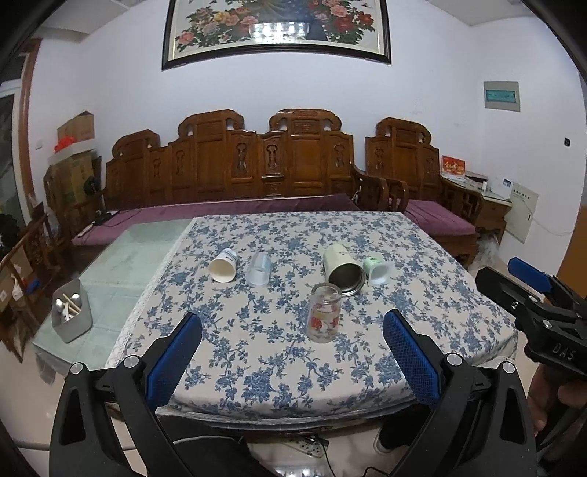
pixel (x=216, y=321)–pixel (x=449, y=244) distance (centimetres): 137
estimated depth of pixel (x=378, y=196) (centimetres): 113
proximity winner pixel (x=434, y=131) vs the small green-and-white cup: small green-and-white cup
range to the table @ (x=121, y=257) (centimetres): 67
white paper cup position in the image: (x=223, y=265)
